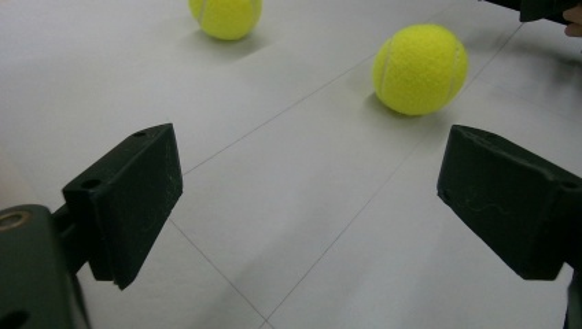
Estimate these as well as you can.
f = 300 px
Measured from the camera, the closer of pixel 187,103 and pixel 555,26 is pixel 187,103.
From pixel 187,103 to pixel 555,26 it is 52.8 cm.
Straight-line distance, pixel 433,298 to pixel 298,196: 8.7 cm.
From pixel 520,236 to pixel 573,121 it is 29.2 cm.
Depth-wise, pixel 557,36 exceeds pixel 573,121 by 13.7 cm.
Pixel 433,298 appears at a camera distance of 14.7 cm.
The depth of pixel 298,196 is 17.7 cm.
